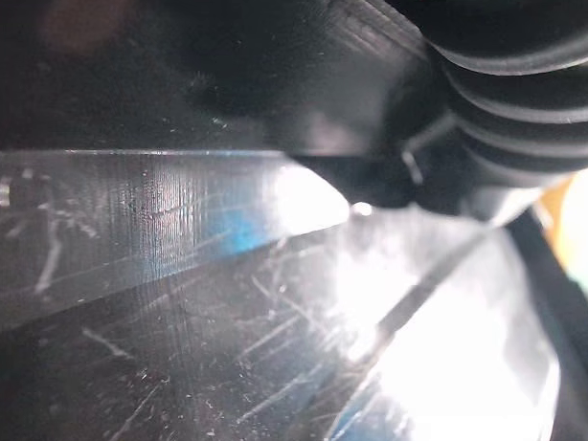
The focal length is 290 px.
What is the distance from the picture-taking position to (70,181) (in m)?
0.06

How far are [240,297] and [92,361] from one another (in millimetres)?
35

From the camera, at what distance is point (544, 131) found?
0.07 m

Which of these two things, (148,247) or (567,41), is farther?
(148,247)

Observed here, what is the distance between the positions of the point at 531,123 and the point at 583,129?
0.01 meters

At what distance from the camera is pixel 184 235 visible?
0.08m

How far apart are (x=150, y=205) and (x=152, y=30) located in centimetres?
3.8

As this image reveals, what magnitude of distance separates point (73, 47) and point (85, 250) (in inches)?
1.50

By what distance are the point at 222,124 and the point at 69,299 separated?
51 mm

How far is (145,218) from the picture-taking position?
0.07m

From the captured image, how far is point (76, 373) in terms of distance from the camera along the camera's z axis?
5.5 cm

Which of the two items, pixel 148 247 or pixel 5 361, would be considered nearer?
pixel 5 361

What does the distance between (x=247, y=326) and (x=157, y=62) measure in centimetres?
6.4

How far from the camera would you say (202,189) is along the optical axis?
8.1 cm

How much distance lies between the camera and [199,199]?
0.264ft

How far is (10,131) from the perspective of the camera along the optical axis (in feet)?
0.18

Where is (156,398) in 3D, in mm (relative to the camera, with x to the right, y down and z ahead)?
(-32, 42, 67)

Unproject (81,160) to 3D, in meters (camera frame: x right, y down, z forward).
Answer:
(-0.046, -0.013, 0.065)

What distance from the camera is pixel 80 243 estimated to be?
62 mm

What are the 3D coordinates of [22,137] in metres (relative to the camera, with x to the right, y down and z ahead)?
(-0.051, -0.016, 0.056)
